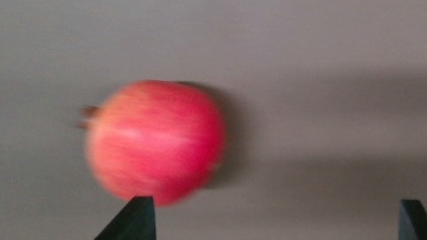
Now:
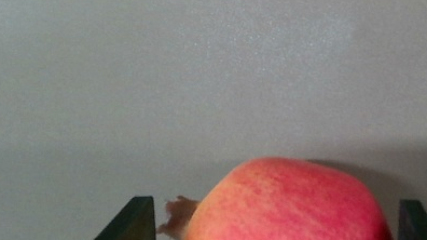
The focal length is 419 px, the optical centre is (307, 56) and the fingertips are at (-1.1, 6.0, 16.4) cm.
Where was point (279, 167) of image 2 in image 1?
[151, 85]
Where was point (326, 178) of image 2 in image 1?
[180, 92]
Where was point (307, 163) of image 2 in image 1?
[172, 83]
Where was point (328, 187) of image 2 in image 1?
[181, 96]
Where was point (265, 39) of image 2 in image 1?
[145, 1]
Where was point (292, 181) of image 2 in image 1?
[159, 93]
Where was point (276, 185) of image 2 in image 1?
[148, 95]
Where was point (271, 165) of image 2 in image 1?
[146, 85]
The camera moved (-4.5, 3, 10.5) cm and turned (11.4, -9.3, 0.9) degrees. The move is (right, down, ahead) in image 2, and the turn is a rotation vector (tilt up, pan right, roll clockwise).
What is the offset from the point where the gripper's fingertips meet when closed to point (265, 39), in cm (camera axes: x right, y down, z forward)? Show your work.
In image 1: (145, 1)
Lens distortion: small
With the camera's turn undone = (145, 1) rotated by (-11.4, 9.3, -0.9) degrees = (220, 87)
Disparity in y = 87 - 39 = 48 px
Pixels from centre = 87 - 56 = 31 px
Depth = (focal length · move down - pixels from centre · move ahead) / disparity = (419 · 3 - 31 · 10.5) / 48 = (1257 - 325.5) / 48 = 931.5 / 48 = 19.4 cm
Right of the camera = (x - centre x) · depth / focal length = (265 - 307) · 19.4 / 419 = -1.9 cm
Down from the camera = (y - centre y) · depth / focal length = (39 - 56) · 19.4 / 419 = -0.8 cm
From the fingertips = (right, down, depth) - fingertips = (-1.9, -0.8, 19.4) - (-1.1, 6.0, 16.4) = (-0.8, -6.8, 3.0) cm
Would closing now pinch that exact spot? no
